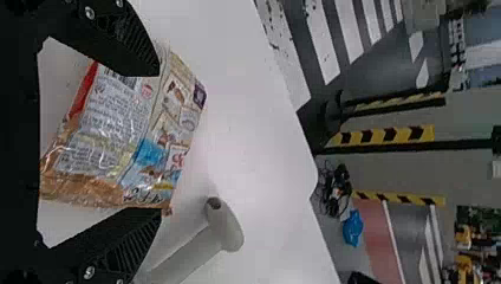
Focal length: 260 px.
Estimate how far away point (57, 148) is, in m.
0.23
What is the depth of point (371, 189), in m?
2.42
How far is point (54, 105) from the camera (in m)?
0.25
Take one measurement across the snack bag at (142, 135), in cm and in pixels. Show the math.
Real span ≈ 14.0 cm
Opposite edges: (69, 111), (188, 150)
Span in pixels = √((188 - 69)² + (150 - 111)²) = 125 px
